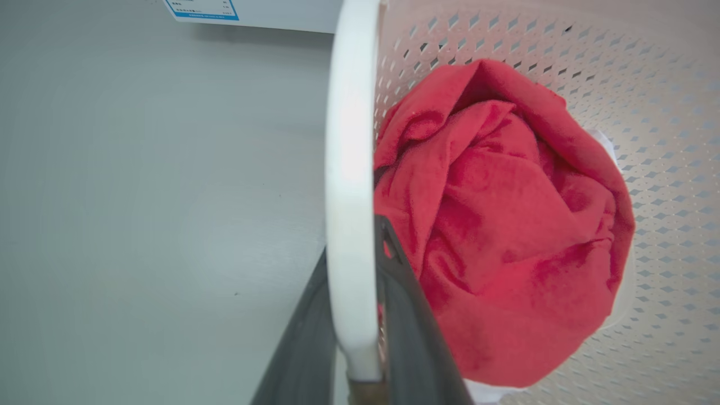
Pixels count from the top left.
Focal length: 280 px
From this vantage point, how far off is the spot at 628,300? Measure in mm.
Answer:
about 212 mm
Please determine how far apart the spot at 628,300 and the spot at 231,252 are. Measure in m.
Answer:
about 0.325 m
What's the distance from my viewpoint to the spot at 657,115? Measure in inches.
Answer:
about 7.5 in
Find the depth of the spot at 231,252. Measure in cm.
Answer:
about 21.4 cm
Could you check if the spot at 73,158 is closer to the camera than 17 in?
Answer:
yes
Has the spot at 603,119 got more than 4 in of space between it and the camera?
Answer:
yes
